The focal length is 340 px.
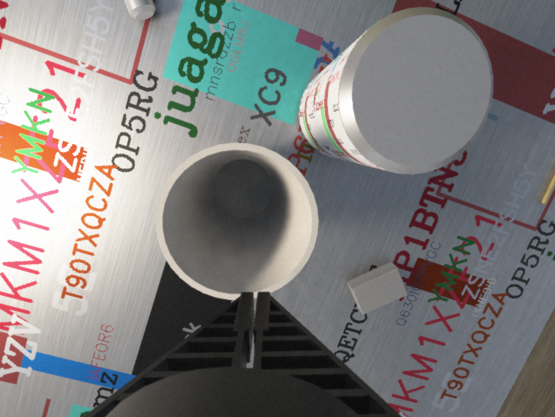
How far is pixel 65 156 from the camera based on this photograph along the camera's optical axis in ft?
0.804

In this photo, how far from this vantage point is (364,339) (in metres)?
0.297

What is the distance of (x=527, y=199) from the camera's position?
28.2 cm

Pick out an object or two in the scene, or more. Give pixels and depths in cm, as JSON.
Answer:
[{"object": "can", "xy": [402, 94], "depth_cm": 13.5}, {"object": "block", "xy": [377, 287], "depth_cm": 27.0}, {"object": "cup", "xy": [236, 221], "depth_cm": 25.3}]

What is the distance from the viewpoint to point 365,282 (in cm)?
27.0

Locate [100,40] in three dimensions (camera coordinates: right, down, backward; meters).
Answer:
(-0.122, -0.115, -0.231)

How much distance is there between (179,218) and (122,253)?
118mm

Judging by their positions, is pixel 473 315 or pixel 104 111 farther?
pixel 473 315

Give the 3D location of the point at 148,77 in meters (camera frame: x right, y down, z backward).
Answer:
(-0.092, -0.092, -0.239)

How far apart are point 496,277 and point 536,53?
18.2 centimetres

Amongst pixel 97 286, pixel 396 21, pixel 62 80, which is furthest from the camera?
pixel 97 286

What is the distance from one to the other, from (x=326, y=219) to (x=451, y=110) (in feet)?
0.477

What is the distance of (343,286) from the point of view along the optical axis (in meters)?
0.285

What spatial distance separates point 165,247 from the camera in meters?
0.151

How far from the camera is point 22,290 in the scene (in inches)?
10.36

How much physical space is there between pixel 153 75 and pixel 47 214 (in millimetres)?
131

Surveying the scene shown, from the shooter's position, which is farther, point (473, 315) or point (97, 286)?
point (473, 315)

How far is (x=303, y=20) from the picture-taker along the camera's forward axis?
0.239m
